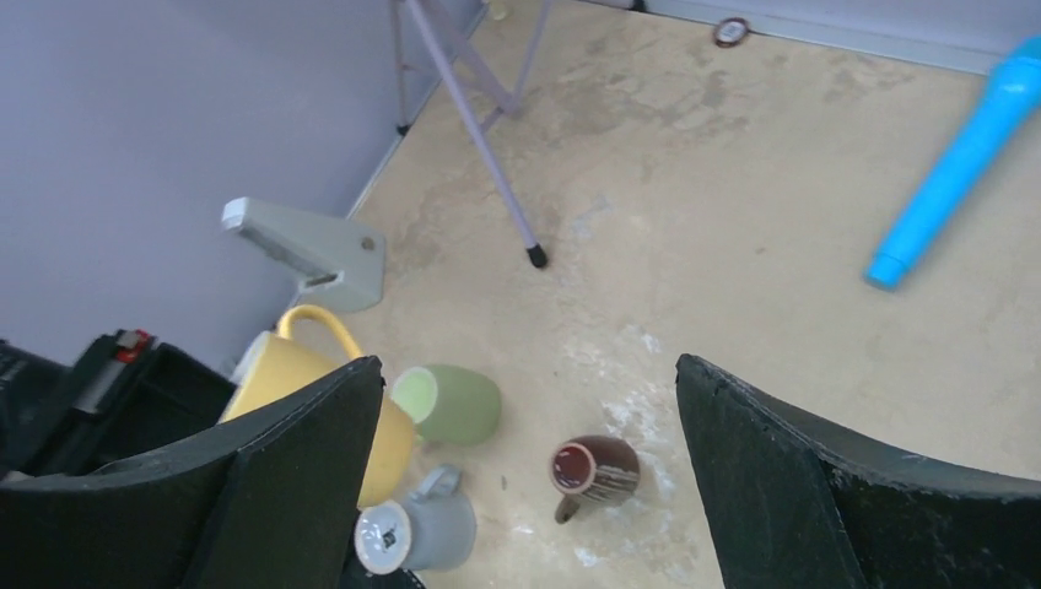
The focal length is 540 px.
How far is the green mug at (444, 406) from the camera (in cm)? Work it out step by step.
Physical size ≈ 7.6 cm
Opposite edges: (440, 441), (450, 365)
Size in pixels = sqrt((450 - 440)^2 + (441 - 365)^2) = 77 px
Distance from the camera = focal length * physical size / size in pixels = 540 * 7.6 / 77 = 53.3 cm
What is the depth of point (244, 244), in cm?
74.9
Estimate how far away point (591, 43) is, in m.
0.69
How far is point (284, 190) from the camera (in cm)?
75.4
